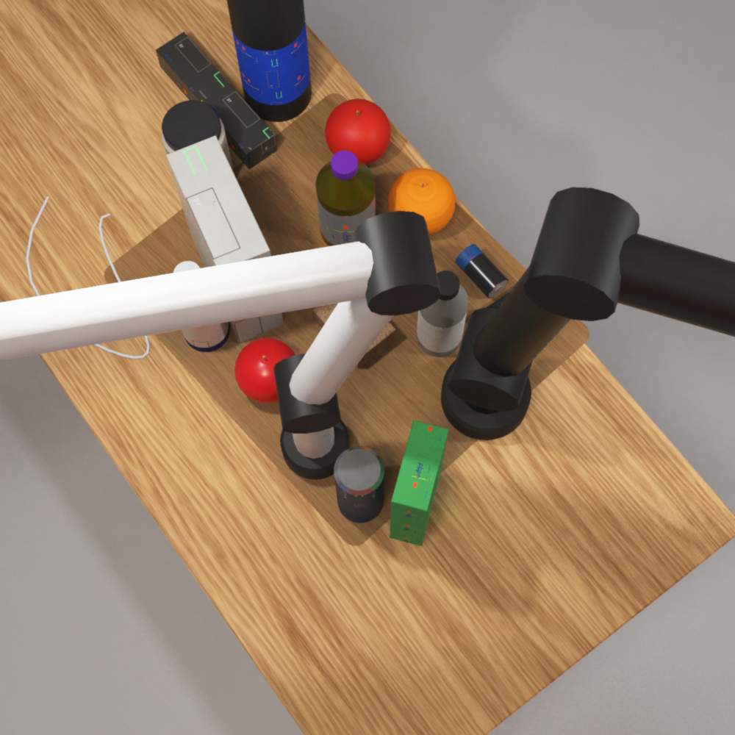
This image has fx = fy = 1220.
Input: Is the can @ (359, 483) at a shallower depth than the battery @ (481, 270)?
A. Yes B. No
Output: A
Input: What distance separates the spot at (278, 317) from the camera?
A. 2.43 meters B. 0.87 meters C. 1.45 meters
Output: C
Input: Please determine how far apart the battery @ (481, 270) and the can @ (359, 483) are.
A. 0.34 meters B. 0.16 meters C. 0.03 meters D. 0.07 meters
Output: A
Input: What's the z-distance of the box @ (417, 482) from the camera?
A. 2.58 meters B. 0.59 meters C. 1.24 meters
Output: C
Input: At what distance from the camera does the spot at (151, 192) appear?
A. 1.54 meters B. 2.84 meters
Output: A
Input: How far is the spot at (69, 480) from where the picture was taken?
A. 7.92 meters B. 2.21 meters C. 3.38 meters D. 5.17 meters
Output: B
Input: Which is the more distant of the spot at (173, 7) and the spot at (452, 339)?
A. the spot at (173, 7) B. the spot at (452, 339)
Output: A
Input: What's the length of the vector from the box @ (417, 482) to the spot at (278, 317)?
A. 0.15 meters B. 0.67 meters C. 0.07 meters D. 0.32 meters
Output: D
